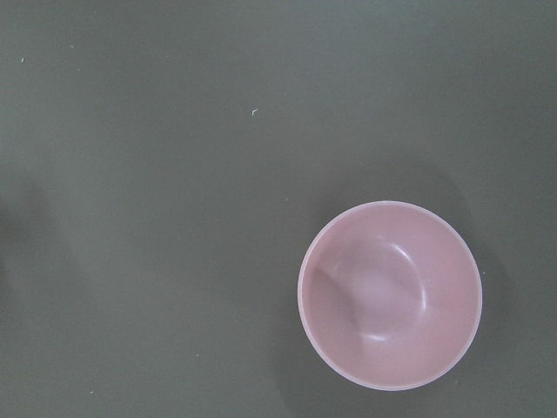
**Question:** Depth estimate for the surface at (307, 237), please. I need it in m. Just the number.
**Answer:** 0.353

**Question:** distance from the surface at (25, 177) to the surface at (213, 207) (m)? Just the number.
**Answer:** 0.167

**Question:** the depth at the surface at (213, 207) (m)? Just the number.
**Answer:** 0.354

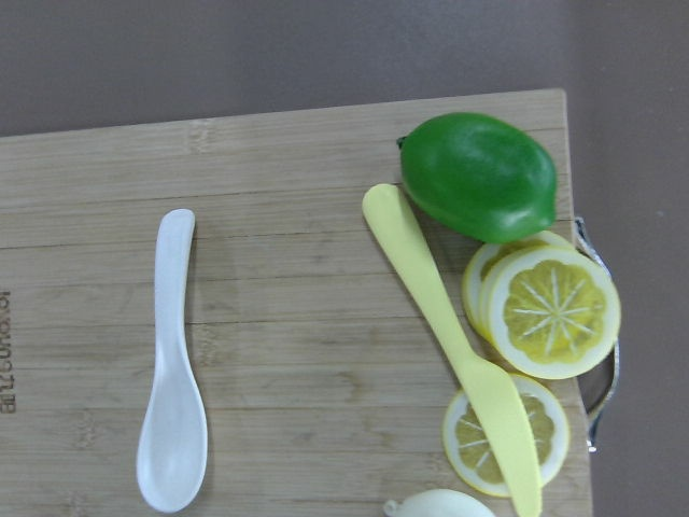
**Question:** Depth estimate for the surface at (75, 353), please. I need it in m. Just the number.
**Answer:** 0.281

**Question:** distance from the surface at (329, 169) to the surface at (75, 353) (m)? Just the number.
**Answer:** 0.177

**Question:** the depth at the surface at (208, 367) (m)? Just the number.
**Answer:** 0.271

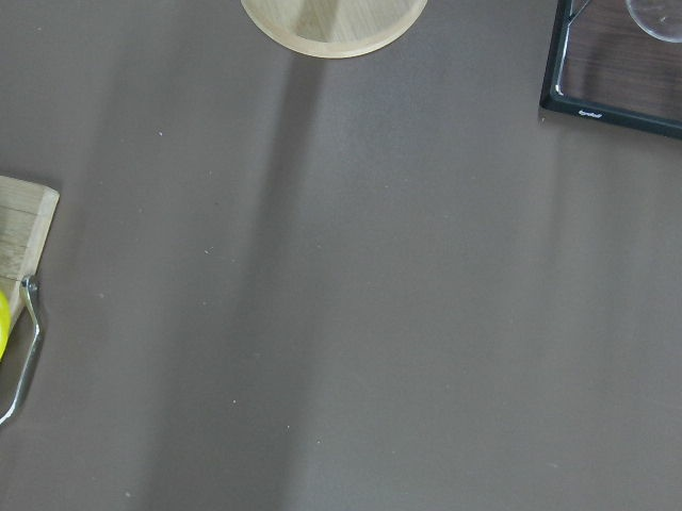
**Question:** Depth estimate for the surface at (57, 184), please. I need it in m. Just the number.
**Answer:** 0.337

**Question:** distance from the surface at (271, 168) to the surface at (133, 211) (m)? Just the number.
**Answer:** 0.098

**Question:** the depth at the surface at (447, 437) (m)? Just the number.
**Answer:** 0.317

